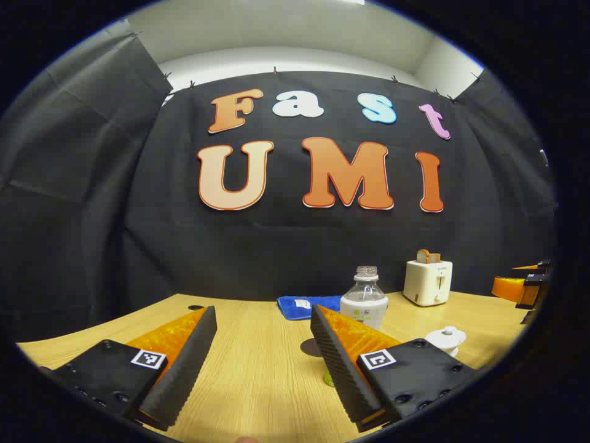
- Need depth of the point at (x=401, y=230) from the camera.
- About 69.4 centimetres.
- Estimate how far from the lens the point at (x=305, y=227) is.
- Close to 69.5 centimetres.
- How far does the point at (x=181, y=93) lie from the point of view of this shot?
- I'd say 67.4 centimetres.
